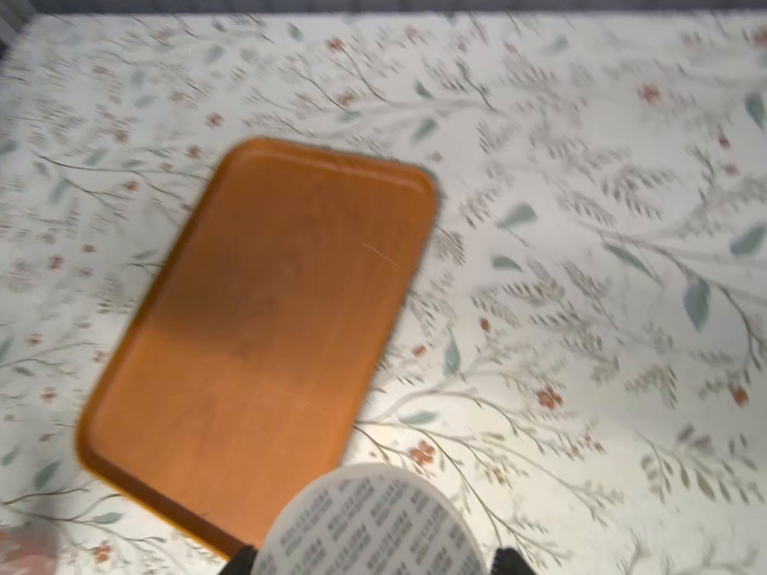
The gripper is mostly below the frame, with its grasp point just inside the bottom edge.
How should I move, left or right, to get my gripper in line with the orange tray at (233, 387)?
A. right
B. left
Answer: B
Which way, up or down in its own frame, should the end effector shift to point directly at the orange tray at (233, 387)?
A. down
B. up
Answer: A
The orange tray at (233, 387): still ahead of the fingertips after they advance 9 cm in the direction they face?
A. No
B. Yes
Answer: B
